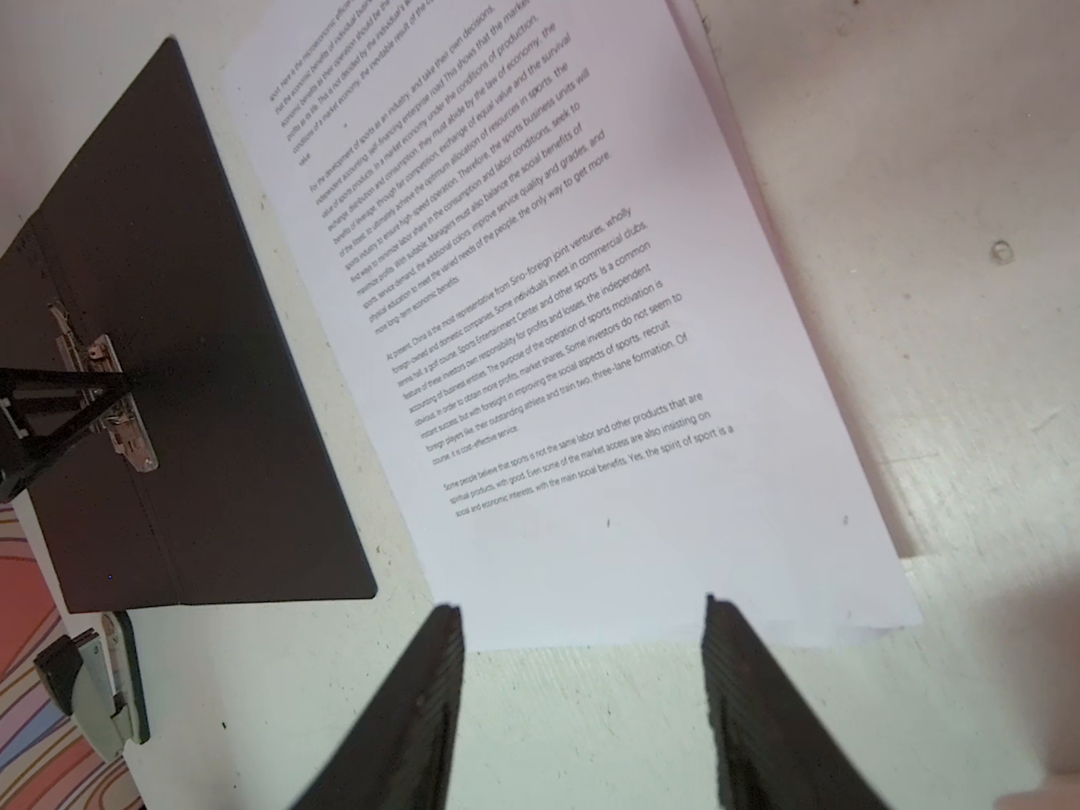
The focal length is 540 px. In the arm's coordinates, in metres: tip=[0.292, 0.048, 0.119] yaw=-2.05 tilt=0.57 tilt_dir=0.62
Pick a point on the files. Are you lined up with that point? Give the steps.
Files: at (542, 263)
Spot straight below the gripper: (721, 420)
Error right in the image ≈ -0.071 m
Error up in the image ≈ 0.045 m
Image right, in the arm's axes = (cos(yaw), sin(yaw)) = (cos(-2.05), sin(-2.05)) = (-0.461, -0.887)
Image up, in the arm's axes = (-sin(yaw), cos(yaw)) = (0.887, -0.461)
Move = error right * image right + error up * image up = -0.071 * (-0.461, -0.887) + 0.045 * (0.887, -0.461) = (0.073, 0.042) m
Goal = tip + move = (0.292, 0.048) + (0.073, 0.042) = (0.365, 0.090) m
Distance to move = sqrt(0.073^2 + 0.042^2) = 0.084 m
Lined up (within 0.02 m)? 0.084 >= 0.02, so no
